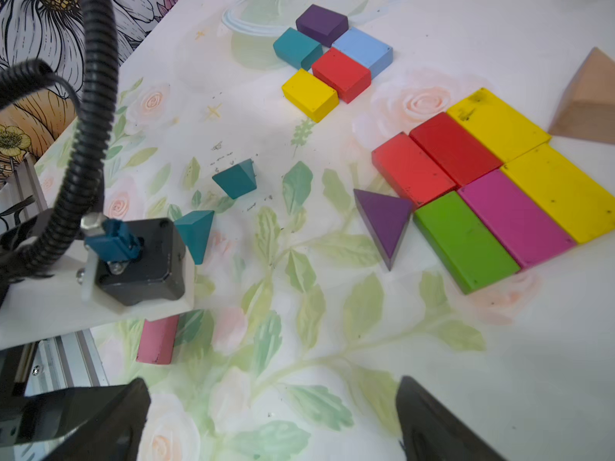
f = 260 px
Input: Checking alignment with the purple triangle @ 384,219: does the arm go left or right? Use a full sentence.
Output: To reach the purple triangle @ 384,219, the hand has to go right.
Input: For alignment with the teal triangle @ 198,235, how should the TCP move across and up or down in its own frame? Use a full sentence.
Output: The in-plane displacement from the gripper axis to the teal triangle @ 198,235 amounts to 7.3cm left and 2.1cm down.
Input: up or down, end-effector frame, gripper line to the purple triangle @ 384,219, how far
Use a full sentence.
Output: In gripper coordinates, the vertical delta from the gripper's pointing axis to the purple triangle @ 384,219 is 2.1cm up.
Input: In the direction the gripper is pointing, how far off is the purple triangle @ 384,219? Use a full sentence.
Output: Ignoring sideways offset, the purple triangle @ 384,219 is ahead of the fingertips along the gripper's pointing direction by 10.2cm.
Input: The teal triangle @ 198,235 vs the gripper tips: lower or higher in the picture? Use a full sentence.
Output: In the picture, the teal triangle @ 198,235 appears higher than the gripper tips.
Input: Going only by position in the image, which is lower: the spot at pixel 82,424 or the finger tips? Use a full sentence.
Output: In the image, the spot at pixel 82,424 appears lower than the finger tips.
